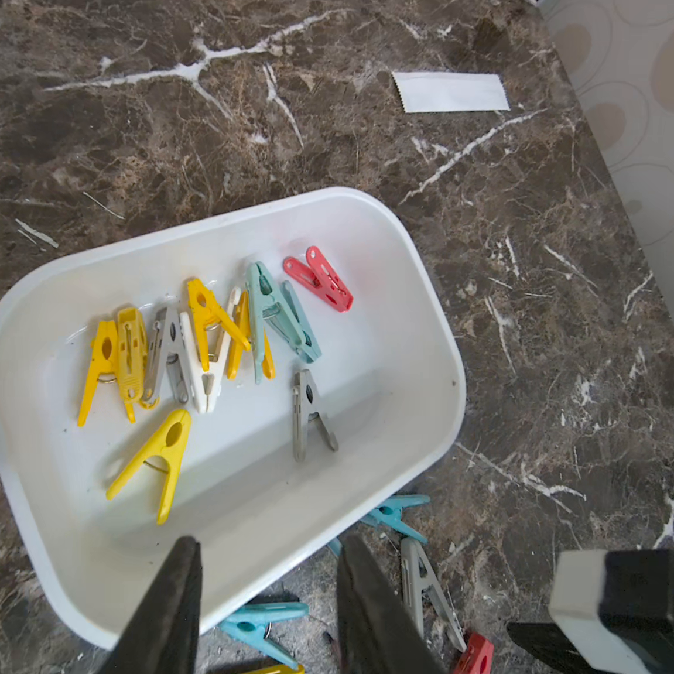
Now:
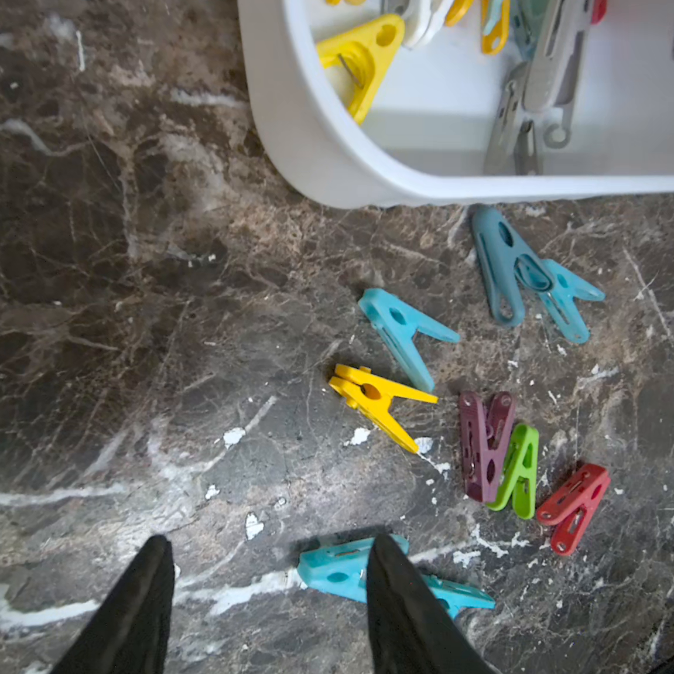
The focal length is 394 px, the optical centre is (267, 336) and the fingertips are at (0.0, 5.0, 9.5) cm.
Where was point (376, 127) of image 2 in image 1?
[193, 481]
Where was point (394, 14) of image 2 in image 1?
[180, 407]
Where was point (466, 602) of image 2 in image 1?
out of view
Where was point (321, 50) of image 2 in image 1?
[124, 477]
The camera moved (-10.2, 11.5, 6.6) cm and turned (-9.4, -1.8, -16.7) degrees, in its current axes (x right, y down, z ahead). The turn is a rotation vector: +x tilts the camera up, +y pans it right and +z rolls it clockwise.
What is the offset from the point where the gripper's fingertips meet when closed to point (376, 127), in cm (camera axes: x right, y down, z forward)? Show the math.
Same point in image 1: (193, 481)
Lens distortion: small, but non-square pixels can throw off triangulation
Depth by eye ≈ 17.9 cm
Right of the camera ≈ 5.0 cm
Down from the camera ≈ -8.9 cm
Offset = (right, down, depth) − fingertips = (5.0, -8.9, 17.9) − (0.0, 5.0, 9.5) = (5.0, -13.9, 8.4) cm
Would closing now pinch that exact spot? no
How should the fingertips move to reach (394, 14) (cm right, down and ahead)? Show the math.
Same point in image 1: (180, 407)
Lens distortion: small, but non-square pixels can throw off triangulation
Depth by eye ≈ 16.7 cm
Right of the camera ≈ 5.4 cm
Down from the camera ≈ -12.8 cm
Offset = (right, down, depth) − fingertips = (5.4, -12.8, 16.7) − (0.0, 5.0, 9.5) = (5.4, -17.8, 7.2) cm
Would closing now pinch that exact spot? no
